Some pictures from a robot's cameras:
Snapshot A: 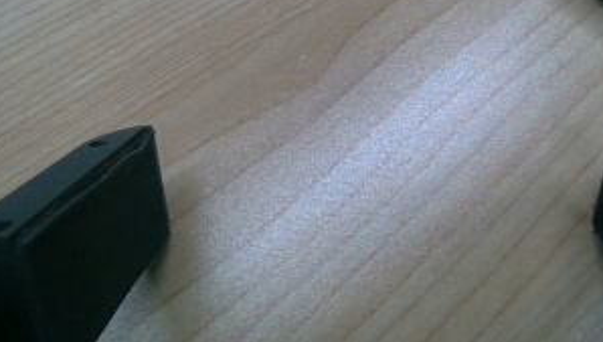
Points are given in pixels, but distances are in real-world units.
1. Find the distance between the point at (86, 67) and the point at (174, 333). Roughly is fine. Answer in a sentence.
The estimated distance from the point at (174, 333) to the point at (86, 67) is 3 inches.
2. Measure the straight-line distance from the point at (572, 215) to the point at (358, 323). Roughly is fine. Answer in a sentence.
The segment joining the point at (572, 215) and the point at (358, 323) has a length of 2 inches.
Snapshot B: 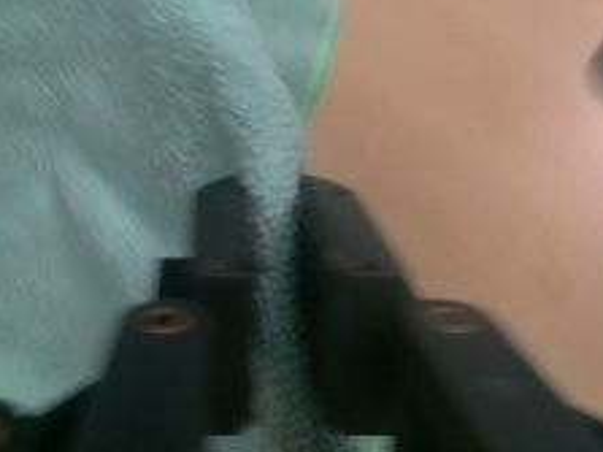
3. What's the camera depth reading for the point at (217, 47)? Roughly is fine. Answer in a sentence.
The estimated depth of the point at (217, 47) from the camera is 4 inches.
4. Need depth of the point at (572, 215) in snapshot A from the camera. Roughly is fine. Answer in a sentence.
The point at (572, 215) in snapshot A has a depth from the camera of 4 inches.
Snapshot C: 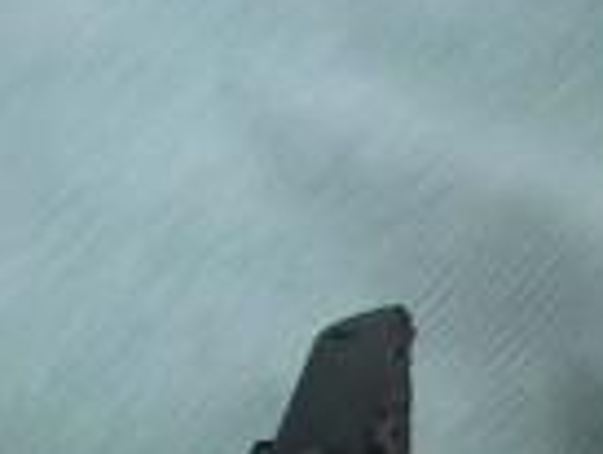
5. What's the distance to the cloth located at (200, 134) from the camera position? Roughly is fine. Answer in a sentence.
Relative to the camera, the cloth located at (200, 134) sits at a depth of 7 inches.
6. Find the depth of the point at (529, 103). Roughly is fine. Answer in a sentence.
Seen from the camera, the point at (529, 103) lies at a depth of 7 inches.
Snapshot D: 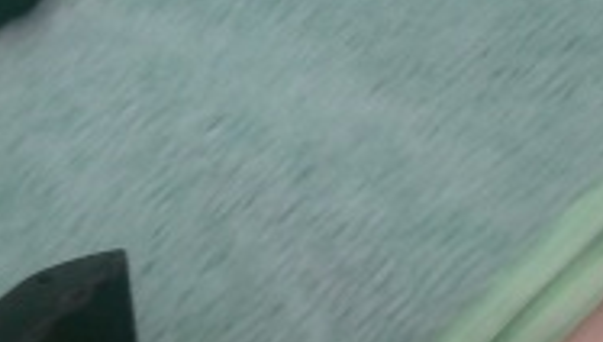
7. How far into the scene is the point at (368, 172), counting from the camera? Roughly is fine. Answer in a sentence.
In this image, the depth of the point at (368, 172) is roughly 5 inches.
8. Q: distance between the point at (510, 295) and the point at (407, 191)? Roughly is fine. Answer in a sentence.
Measured point to point, the point at (510, 295) and the point at (407, 191) are 1 inch apart.
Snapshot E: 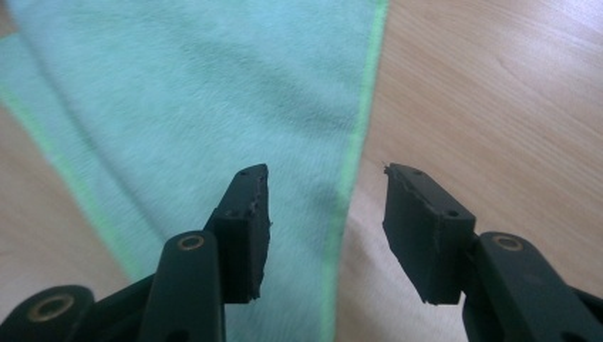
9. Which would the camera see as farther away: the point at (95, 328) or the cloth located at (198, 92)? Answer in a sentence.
Checking the point at (95, 328) against the cloth located at (198, 92), the farther from the camera turns out to be the cloth located at (198, 92).
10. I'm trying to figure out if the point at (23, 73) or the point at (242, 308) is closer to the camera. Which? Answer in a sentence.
Of the point at (23, 73) and the point at (242, 308), the shallower in depth is the point at (242, 308).
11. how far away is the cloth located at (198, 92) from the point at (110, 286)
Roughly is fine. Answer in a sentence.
The direct distance between the point at (110, 286) and the cloth located at (198, 92) works out to 4 inches.
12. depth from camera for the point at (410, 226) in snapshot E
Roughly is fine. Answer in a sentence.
The picture puts the point at (410, 226) in snapshot E at a depth of 3 inches.
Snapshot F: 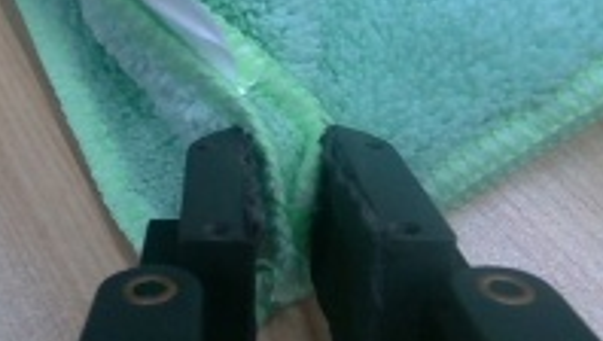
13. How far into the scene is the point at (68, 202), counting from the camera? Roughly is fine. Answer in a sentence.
The range from the camera to the point at (68, 202) is 5 inches.
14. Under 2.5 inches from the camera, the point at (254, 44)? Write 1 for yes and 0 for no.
0
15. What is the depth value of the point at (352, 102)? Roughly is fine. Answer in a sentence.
The distance between the camera and the point at (352, 102) comes out to 4 inches.
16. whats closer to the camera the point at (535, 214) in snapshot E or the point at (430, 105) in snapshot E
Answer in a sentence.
Between the point at (535, 214) in snapshot E and the point at (430, 105) in snapshot E, the one closer to the camera is the point at (535, 214) in snapshot E.
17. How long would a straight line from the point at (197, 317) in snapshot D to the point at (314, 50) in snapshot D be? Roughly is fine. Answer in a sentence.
Measured in 3D, the distance from the point at (197, 317) in snapshot D to the point at (314, 50) in snapshot D is 2 inches.
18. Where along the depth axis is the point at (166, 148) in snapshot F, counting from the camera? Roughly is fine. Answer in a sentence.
The estimated depth of the point at (166, 148) in snapshot F from the camera is 4 inches.
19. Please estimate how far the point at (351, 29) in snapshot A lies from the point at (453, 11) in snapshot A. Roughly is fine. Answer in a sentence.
The direct distance between the point at (351, 29) in snapshot A and the point at (453, 11) in snapshot A works out to 1 inch.
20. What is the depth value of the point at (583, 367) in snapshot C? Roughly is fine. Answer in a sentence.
The distance from the camera to the point at (583, 367) in snapshot C is 5 inches.
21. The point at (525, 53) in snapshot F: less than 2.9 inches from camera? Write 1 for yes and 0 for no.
0
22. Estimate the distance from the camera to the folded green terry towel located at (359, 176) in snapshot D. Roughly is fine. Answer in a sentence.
In camera coordinates, the folded green terry towel located at (359, 176) in snapshot D has a depth of 5 inches.
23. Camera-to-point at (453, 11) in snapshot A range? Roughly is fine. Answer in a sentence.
The z-distance from the camera to the point at (453, 11) in snapshot A is 4 inches.
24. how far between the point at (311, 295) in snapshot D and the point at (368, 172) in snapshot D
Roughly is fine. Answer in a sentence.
From the point at (311, 295) in snapshot D to the point at (368, 172) in snapshot D it is 1 inch.
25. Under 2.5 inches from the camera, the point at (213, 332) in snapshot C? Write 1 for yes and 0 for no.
0
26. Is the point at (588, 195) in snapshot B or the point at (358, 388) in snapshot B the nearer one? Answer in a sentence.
Between the point at (588, 195) in snapshot B and the point at (358, 388) in snapshot B, the lens is nearest to the point at (358, 388) in snapshot B.
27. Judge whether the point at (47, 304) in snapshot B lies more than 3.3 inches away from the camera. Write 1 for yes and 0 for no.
1
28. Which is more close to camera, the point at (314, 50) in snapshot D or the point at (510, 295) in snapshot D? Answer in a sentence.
The point at (314, 50) in snapshot D and the point at (510, 295) in snapshot D differ in depth, and the closer of them is the point at (510, 295) in snapshot D.
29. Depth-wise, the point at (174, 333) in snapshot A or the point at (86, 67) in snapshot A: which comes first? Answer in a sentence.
When the point at (174, 333) in snapshot A and the point at (86, 67) in snapshot A are compared by distance to the camera, the closer is the point at (174, 333) in snapshot A.
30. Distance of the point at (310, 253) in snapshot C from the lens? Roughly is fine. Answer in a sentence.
The point at (310, 253) in snapshot C appears at a camera distance of 6 inches.
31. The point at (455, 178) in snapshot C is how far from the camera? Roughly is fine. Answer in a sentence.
By my estimate, the point at (455, 178) in snapshot C is 6 inches from the camera.
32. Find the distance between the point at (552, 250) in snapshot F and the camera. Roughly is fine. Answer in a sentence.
The range from the camera to the point at (552, 250) in snapshot F is 5 inches.
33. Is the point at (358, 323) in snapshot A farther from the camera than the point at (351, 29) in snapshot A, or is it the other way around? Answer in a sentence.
Of the two, the point at (358, 323) in snapshot A and the point at (351, 29) in snapshot A, the farther is the point at (351, 29) in snapshot A.
